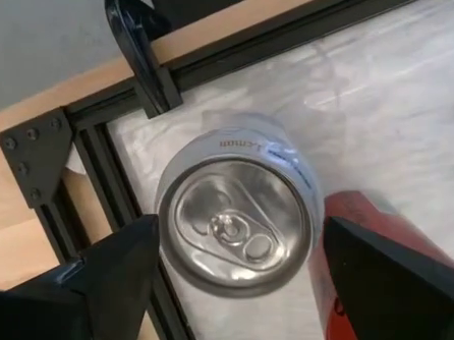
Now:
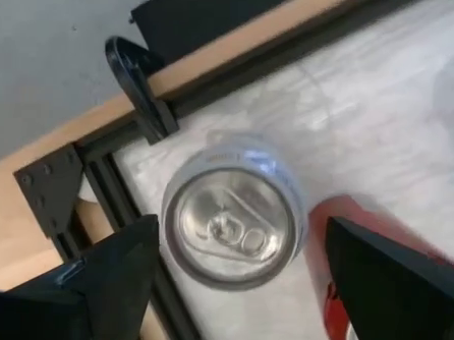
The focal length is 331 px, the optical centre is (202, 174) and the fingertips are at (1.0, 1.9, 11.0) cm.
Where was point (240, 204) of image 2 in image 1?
[248, 201]
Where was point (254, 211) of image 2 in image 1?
[264, 210]
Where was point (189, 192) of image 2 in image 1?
[192, 181]
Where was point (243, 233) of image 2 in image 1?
[249, 234]
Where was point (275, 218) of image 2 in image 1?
[287, 221]
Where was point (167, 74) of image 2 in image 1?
[173, 40]
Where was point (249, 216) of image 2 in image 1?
[258, 215]
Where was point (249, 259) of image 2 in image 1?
[252, 265]
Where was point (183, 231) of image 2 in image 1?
[180, 224]
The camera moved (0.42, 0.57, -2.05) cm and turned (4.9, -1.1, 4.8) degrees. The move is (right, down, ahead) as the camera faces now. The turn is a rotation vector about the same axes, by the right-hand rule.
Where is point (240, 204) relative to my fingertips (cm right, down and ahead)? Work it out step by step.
In image 1: (248, 201)
Lens distortion: small
With the camera's turn undone = (248, 201) rotated by (-4.9, 1.1, -4.8) degrees = (258, 226)
Shift in y = 226 − 204 = 22 px
Pixels from centre = 226 − 174 = 52 px
Depth = (focal length × move down − pixels from centre × move ahead) ÷ shift = (331 × 0.57 − 52 × (-2.05)) ÷ 22 = (188.67 − (-106.6)) ÷ 22 = 295.27 ÷ 22 = 13.4 cm
Right of the camera = (x − centre x) × depth ÷ focal length = (240 − 202) × 13.4 ÷ 331 = 1.5 cm
Down from the camera = (y − centre y) × depth ÷ focal length = (204 − 174) × 13.4 ÷ 331 = 1.2 cm
From the fingertips = (right, down, depth) − fingertips = (1.5, 1.2, 13.4) − (1.0, 1.9, 11.0) = (0.5, -0.7, 2.4) cm
Between the fingers? no
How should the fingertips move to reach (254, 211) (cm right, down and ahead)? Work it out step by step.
In image 1: (264, 210)
Lens distortion: small
With the camera's turn undone = (264, 210) rotated by (-4.9, 1.1, -4.8) degrees = (275, 233)
Shift in y = 233 − 211 = 22 px
Pixels from centre = 233 − 174 = 59 px
Depth = (focal length × move down − pixels from centre × move ahead) ÷ shift = (331 × 0.57 − 59 × (-2.05)) ÷ 22 = (188.67 − (-120.95)) ÷ 22 = 309.62 ÷ 22 = 14.1 cm
Right of the camera = (x − centre x) × depth ÷ focal length = (254 − 202) × 14.1 ÷ 331 = 2.2 cm
Down from the camera = (y − centre y) × depth ÷ focal length = (211 − 174) × 14.1 ÷ 331 = 1.6 cm
From the fingertips = (right, down, depth) − fingertips = (2.2, 1.6, 14.1) − (1.0, 1.9, 11.0) = (1.2, -0.3, 3.1) cm
Between the fingers? no
